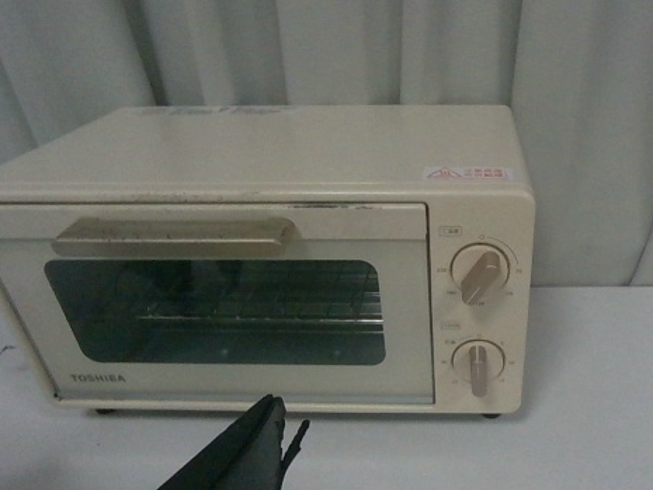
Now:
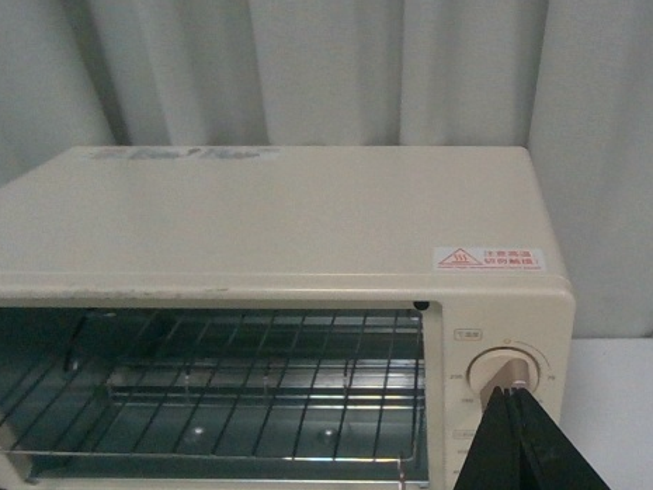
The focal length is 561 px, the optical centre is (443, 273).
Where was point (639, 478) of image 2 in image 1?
[608, 392]
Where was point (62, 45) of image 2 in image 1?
[115, 18]
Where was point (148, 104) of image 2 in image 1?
[184, 71]
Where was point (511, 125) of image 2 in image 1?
[496, 87]
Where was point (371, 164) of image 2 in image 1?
[375, 117]
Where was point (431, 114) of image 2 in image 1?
[427, 76]
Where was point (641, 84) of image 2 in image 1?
[606, 49]
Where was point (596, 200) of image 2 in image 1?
[571, 154]
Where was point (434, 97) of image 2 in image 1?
[429, 61]
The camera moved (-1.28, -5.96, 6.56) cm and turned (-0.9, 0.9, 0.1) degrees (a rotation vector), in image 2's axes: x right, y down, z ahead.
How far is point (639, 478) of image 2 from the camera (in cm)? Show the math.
Match in image 1: (608, 392)
Lens distortion: small
Corrected for the turn = (608, 392) rotated by (0.9, -0.9, -0.1) degrees = (598, 382)
Parallax in y = 382 − 478 = -96 px
Pixels from centre = 382 − 273 = 109 px
Depth = (focal length × move down − pixels from centre × move ahead) / parallax = (561 × (-5.96) − 109 × 6.56) / (-96) = (-3343.56 − 715.04) / (-96) = -4058.6 / (-96) = 42.3 cm
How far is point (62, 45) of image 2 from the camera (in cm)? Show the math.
Match in image 1: (115, 18)
Lens distortion: small
Corrected for the turn = (115, 18) rotated by (0.9, -0.9, -0.1) degrees = (100, 5)
Parallax in y = 5 − 45 = -40 px
Pixels from centre = 5 − 273 = -268 px
Depth = (focal length × move down − pixels from centre × move ahead) / parallax = (561 × (-5.96) − (-268) × 6.56) / (-40) = (-3343.56 − (-1758.08)) / (-40) = -1585.48 / (-40) = 39.6 cm
